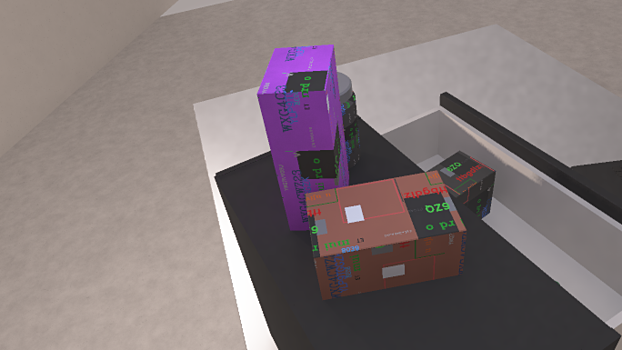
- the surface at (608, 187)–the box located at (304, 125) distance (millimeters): 843
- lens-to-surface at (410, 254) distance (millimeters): 413
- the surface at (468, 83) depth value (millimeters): 1382
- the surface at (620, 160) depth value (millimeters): 1028
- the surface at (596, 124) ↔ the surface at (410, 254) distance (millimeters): 994
